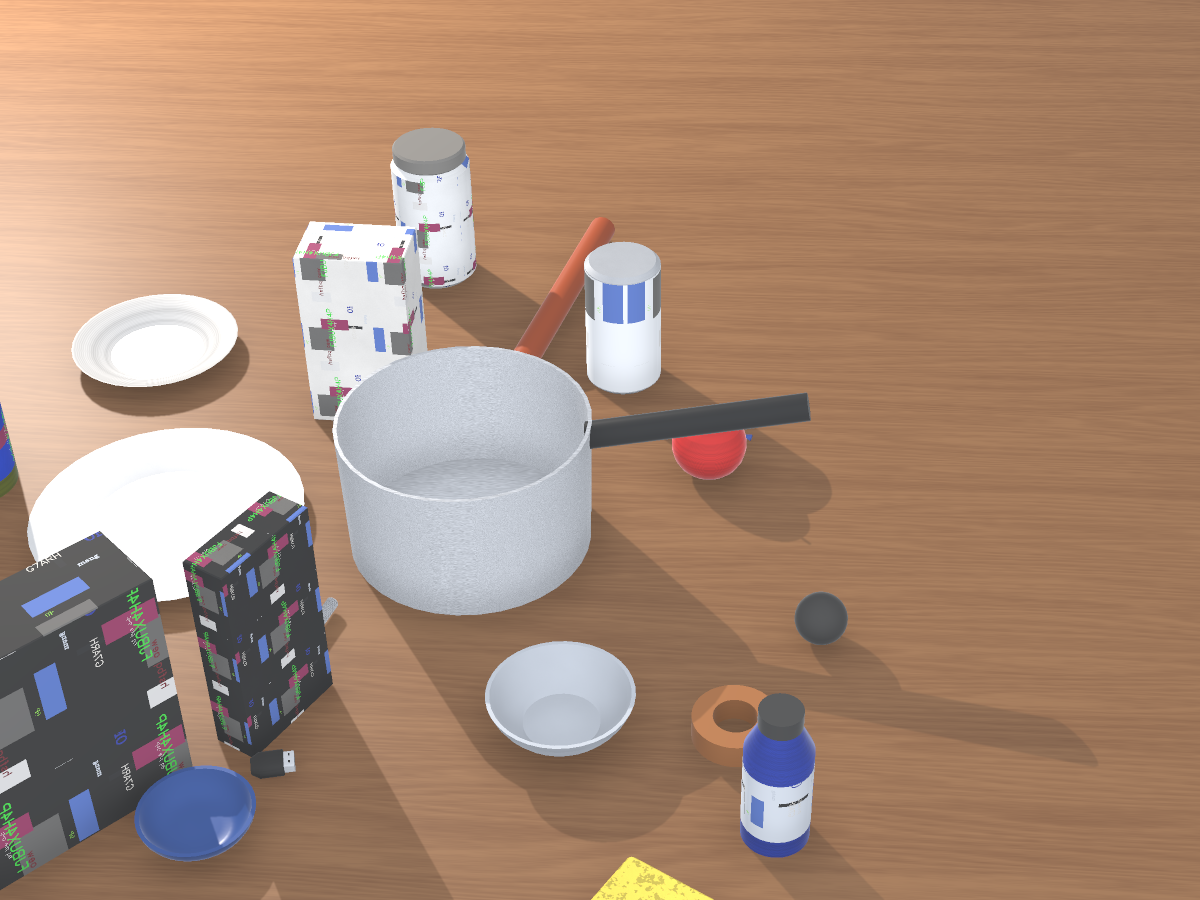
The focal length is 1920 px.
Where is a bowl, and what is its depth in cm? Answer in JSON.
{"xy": [195, 813], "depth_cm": 131.5}
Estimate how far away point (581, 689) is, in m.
1.398
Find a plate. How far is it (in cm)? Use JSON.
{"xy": [160, 497], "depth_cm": 158.8}
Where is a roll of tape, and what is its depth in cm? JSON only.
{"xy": [718, 711], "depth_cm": 137.1}
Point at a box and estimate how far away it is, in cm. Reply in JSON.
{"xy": [259, 622], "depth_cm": 130.8}
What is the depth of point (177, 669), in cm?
143.2
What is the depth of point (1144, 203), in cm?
194.0
